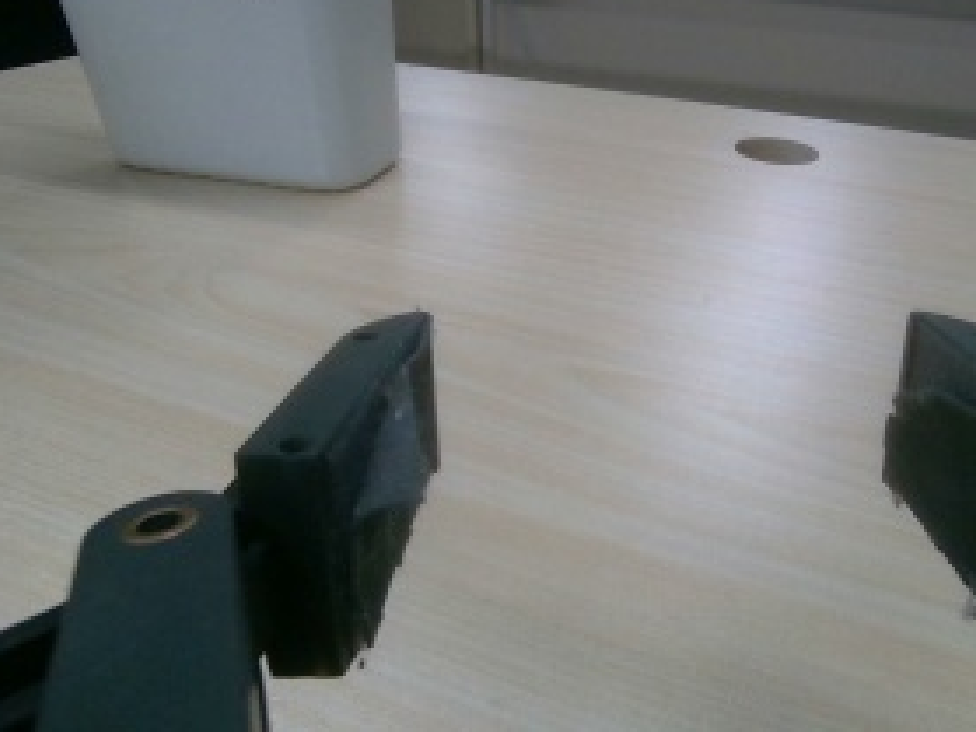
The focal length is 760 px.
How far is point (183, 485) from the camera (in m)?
0.20
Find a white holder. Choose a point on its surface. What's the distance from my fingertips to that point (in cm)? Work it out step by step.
Where the fingertips would meet: pixel (657, 355), depth ~ 11.2 cm
White holder: pixel (218, 50), depth ~ 34.2 cm
Forward = object depth - fingertip depth = 34.2 - 11.2 = 23.0 cm
Right of the fingertips ~ -18.0 cm
Down from the fingertips ~ -12.4 cm
Straight-line distance = sqrt(forward**2 + right**2 + down**2) = sqrt(23.0**2 + (-18.0)**2 + (-12.4)**2) = 31.7 cm
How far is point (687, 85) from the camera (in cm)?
167.3
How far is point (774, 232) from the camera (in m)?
0.35
